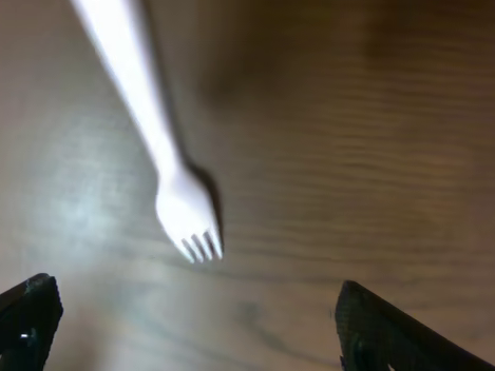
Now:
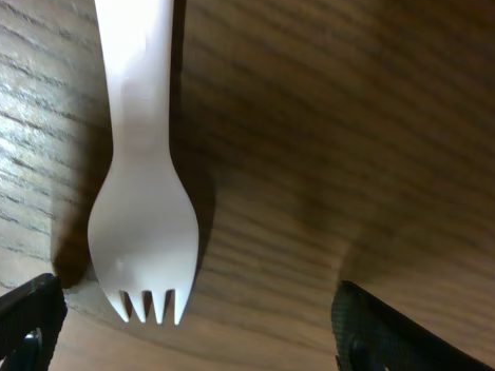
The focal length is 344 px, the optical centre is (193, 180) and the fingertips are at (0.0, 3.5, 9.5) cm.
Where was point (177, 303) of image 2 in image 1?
[215, 242]
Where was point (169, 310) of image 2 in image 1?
[212, 249]
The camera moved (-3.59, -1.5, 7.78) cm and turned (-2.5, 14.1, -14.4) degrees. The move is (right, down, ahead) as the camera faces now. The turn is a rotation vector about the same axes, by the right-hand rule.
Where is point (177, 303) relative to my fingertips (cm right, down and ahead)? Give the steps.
In image 1: (215, 242)
Lens distortion: small
Without the rotation = (215, 242) rotated by (2.5, -14.1, 14.4) degrees = (116, 221)
Disparity in y = 221 - 303 = -82 px
Pixels from centre = 221 - 180 = 41 px
Depth = (focal length * move down - pixels from centre * move ahead) / disparity = (344 * (-1.5) - 41 * 7.78) / (-82) = (-516 - 318.98) / (-82) = -834.98 / (-82) = 10.2 cm
Right of the camera = (x - centre x) * depth / focal length = (177 - 193) * 10.2 / 344 = -0.5 cm
Down from the camera = (y - centre y) * depth / focal length = (303 - 180) * 10.2 / 344 = 3.6 cm
From the fingertips = (right, down, depth) - fingertips = (-0.5, 3.6, 10.2) - (0.0, 3.5, 9.5) = (-0.5, 0.1, 0.7) cm
Would closing now pinch that exact spot? maybe
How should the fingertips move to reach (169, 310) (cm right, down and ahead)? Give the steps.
In image 1: (212, 249)
Lens distortion: small
Without the rotation = (212, 249) rotated by (2.5, -14.1, 14.4) degrees = (111, 227)
Disparity in y = 227 - 310 = -83 px
Pixels from centre = 227 - 180 = 47 px
Depth = (focal length * move down - pixels from centre * move ahead) / disparity = (344 * (-1.5) - 47 * 7.78) / (-83) = (-516 - 365.66) / (-83) = -881.66 / (-83) = 10.6 cm
Right of the camera = (x - centre x) * depth / focal length = (169 - 193) * 10.6 / 344 = -0.7 cm
Down from the camera = (y - centre y) * depth / focal length = (310 - 180) * 10.6 / 344 = 4.0 cm
From the fingertips = (right, down, depth) - fingertips = (-0.7, 4.0, 10.6) - (0.0, 3.5, 9.5) = (-0.7, 0.5, 1.1) cm
Would closing now pinch that exact spot? maybe
